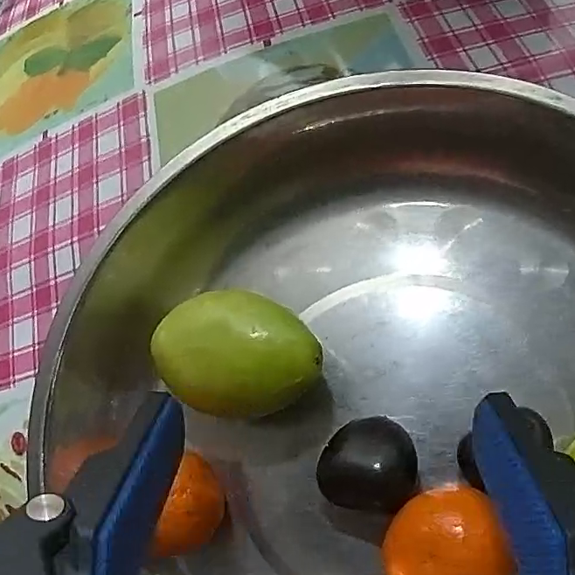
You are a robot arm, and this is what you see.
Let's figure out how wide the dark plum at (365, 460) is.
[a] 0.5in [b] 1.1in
[b] 1.1in
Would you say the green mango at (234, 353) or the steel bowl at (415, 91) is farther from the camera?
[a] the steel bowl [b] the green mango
[a] the steel bowl
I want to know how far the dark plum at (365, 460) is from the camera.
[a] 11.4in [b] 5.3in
[b] 5.3in
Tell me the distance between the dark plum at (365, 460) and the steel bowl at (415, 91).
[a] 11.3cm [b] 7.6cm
[a] 11.3cm
